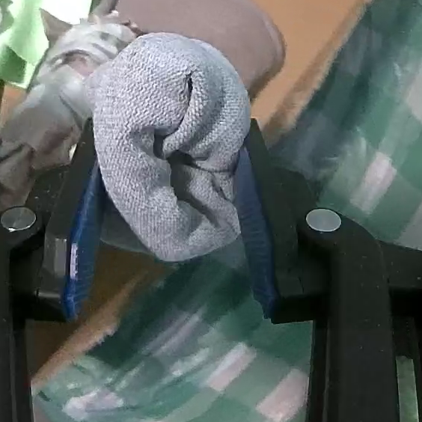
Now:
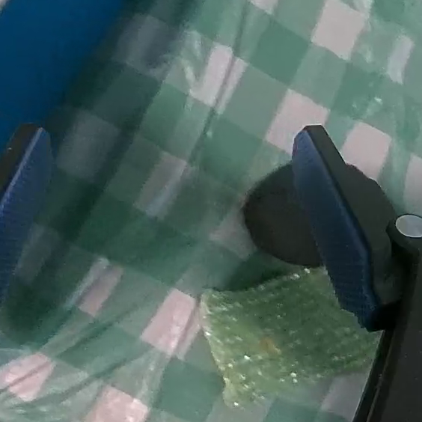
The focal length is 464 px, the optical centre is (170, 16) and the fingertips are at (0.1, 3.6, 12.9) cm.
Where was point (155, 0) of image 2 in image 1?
[326, 95]
